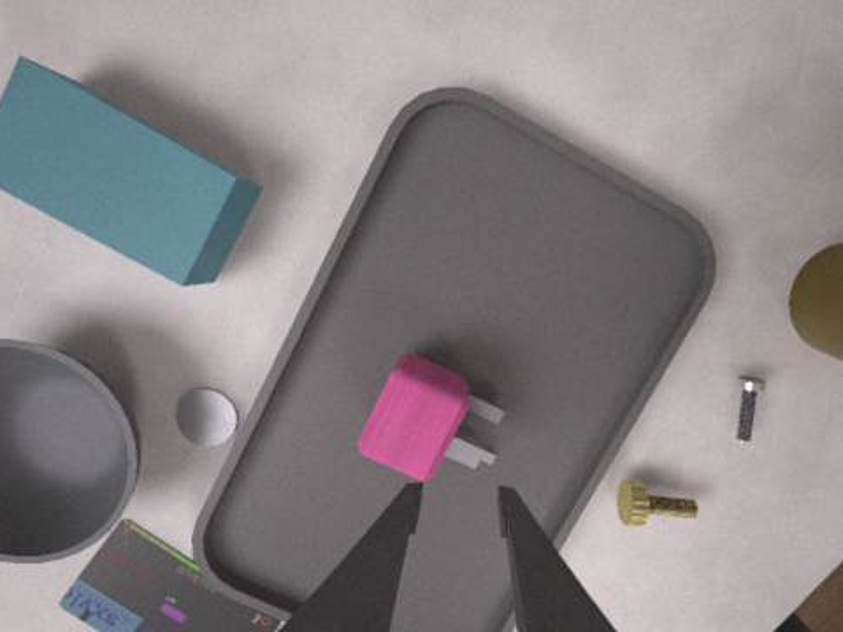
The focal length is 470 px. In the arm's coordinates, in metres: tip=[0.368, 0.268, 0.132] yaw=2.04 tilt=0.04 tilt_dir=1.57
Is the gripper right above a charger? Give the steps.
Charger: pixel (425, 420)
Spot straight below the gripper: (458, 411)
Gap right in the picture ≈ -0.012 m
Gap up in the picture ≈ 0.007 m
Picture right, in the arm's axes = (cos(yaw), sin(yaw)) = (cos(2.04), sin(2.04)) = (-0.452, 0.892)
Picture up, in the arm's axes = (-sin(yaw), cos(yaw)) = (-0.892, -0.452)
Move = gap right × picture right + gap up × picture up = -0.012 × (-0.452, 0.892) + 0.007 × (-0.892, -0.452) = (-0.001, -0.014) m
Goal = tip + move = (0.368, 0.268) + (-0.001, -0.014) = (0.367, 0.254) m
Distance to move = √((-0.001)² + (-0.014)²) = 0.014 m
Lined up (within 0.02 m)? 0.014 < 0.02, so yes
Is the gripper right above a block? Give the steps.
Block: pixel (113, 176)
Spot straight below the gripper: (458, 411)
Gap right in the picture ≈ -0.127 m
Gap up in the picture ≈ 0.090 m
Picture right, in the arm's axes = (cos(yaw), sin(yaw)) = (cos(2.04), sin(2.04)) = (-0.452, 0.892)
Picture up, in the arm's axes = (-sin(yaw), cos(yaw)) = (-0.892, -0.452)
Move = gap right × picture right + gap up × picture up = -0.127 × (-0.452, 0.892) + 0.090 × (-0.892, -0.452) = (-0.023, -0.154) m
Goal = tip + move = (0.368, 0.268) + (-0.023, -0.154) = (0.345, 0.114) m
Distance to move = √((-0.023)² + (-0.154)²) = 0.156 m
Lined up (within 0.02 m)? 0.156 ≥ 0.02, so no
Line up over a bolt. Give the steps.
Bolt: pixel (638, 504)
Spot straight below the gripper: (458, 411)
Gap right in the picture ≈ 0.078 m
Gap up in the picture ≈ -0.033 m
Picture right, in the arm's axes = (cos(yaw), sin(yaw)) = (cos(2.04), sin(2.04)) = (-0.452, 0.892)
Picture up, in the arm's axes = (-sin(yaw), cos(yaw)) = (-0.892, -0.452)
Move = gap right × picture right + gap up × picture up = 0.078 × (-0.452, 0.892) + (-0.033) × (-0.892, -0.452) = (-0.006, 0.084) m
Goal = tip + move = (0.368, 0.268) + (-0.006, 0.084) = (0.362, 0.352) m
Distance to move = √((-0.006)² + 0.084²) = 0.084 m
Lined up already (within 0.02 m)? 0.084 ≥ 0.02, so no
